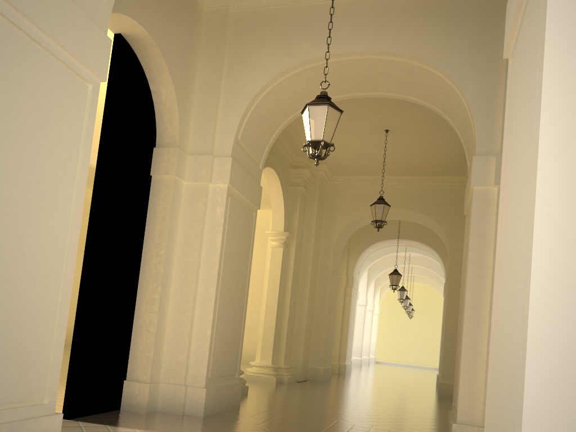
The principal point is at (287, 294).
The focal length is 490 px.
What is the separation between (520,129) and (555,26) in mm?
628

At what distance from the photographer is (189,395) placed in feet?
24.3

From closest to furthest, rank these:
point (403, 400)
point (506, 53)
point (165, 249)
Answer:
point (506, 53), point (165, 249), point (403, 400)

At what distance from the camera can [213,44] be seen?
7902 mm

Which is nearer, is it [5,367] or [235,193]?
[5,367]

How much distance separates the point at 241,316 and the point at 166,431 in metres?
2.88

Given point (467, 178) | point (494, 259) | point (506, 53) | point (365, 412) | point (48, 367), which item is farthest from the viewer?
point (467, 178)

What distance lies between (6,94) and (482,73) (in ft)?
19.4

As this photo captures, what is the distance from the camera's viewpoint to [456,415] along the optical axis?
6.56 metres

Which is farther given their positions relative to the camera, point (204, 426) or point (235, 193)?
point (235, 193)

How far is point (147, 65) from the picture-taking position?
23.4 feet

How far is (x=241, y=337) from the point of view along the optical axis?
8724 mm

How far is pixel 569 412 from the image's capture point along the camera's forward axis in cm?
210

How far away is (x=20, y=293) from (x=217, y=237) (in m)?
3.90

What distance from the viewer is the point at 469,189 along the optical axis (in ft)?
22.2

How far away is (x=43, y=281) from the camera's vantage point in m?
4.20

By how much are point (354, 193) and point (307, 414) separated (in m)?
9.21

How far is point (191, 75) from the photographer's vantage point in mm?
7751

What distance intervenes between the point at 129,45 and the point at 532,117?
20.1 ft

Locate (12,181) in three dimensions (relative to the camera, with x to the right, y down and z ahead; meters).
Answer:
(-2.14, -0.88, 3.82)

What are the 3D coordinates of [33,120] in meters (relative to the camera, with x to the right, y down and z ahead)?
(-2.05, -1.41, 3.98)

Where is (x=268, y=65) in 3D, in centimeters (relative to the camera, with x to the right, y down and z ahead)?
(-30, -358, 770)
